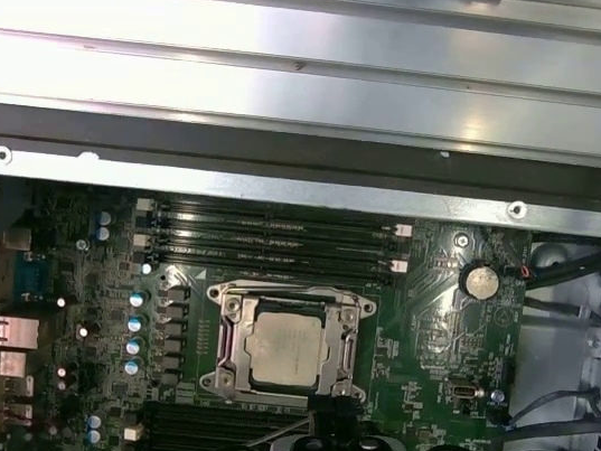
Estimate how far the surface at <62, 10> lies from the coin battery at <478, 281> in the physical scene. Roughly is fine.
31 centimeters

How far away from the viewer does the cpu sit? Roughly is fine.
27 centimeters

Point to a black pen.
not in view

